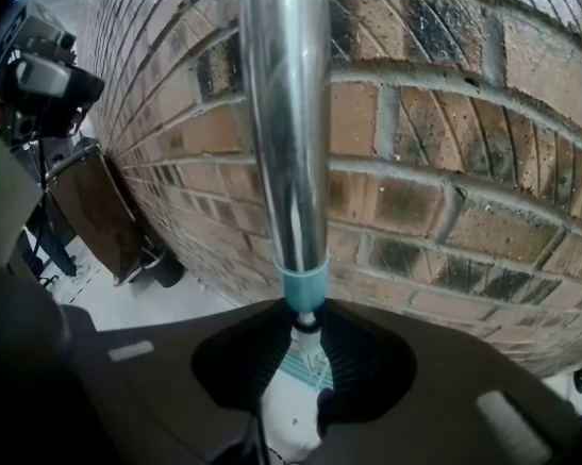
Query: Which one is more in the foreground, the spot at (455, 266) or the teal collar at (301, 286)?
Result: I'd say the teal collar at (301, 286).
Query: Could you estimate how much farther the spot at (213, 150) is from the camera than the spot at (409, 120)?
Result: 106 millimetres farther.
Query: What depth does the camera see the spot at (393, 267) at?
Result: The camera is 149 millimetres from the spot at (393, 267).
